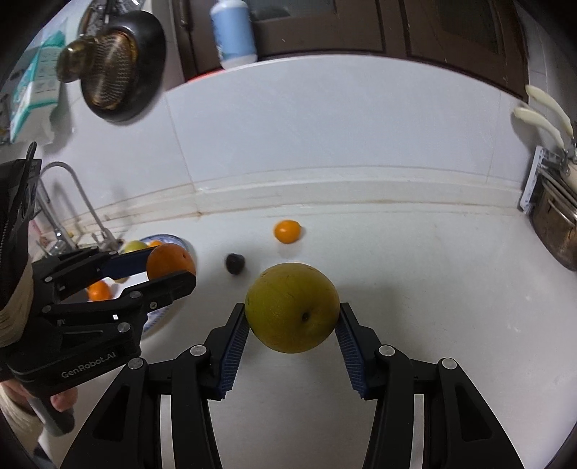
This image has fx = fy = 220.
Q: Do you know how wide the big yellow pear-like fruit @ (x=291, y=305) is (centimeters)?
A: 4
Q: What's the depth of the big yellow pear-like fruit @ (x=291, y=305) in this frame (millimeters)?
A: 95
